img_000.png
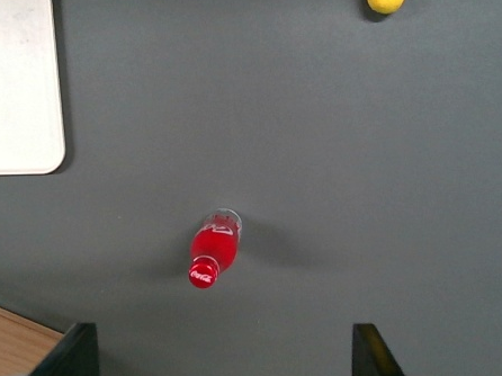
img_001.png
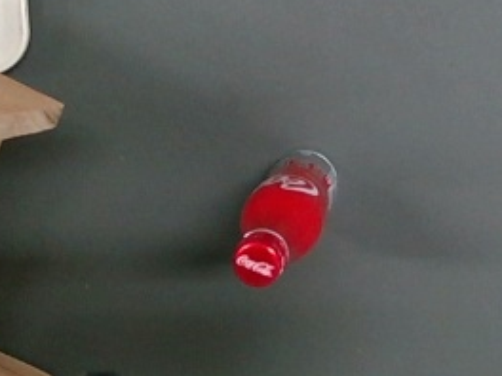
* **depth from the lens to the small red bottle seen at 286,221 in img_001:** 45.3 cm
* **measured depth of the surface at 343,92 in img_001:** 56.5 cm
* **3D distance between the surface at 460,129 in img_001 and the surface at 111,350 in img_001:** 34.6 cm
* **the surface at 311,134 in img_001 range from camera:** 57.8 cm
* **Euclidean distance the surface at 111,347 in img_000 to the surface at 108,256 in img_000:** 14.2 cm
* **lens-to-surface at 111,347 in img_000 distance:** 64.4 cm
